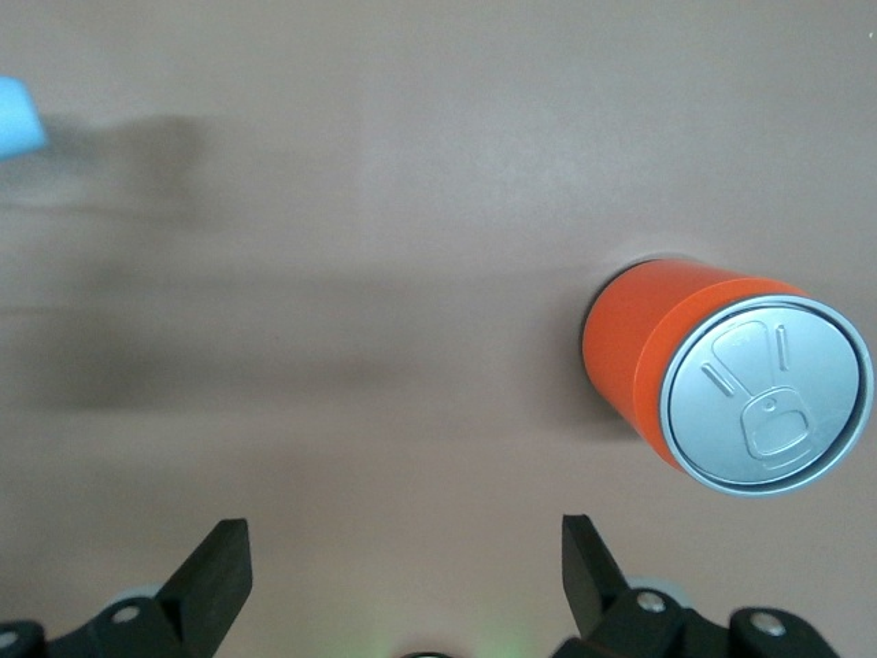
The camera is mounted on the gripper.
### Is the orange can at (742, 376) right of the gripper or left of it?
right

### For this image, determine the depth of the orange can at (742, 376). A rough figure will do.
405 millimeters

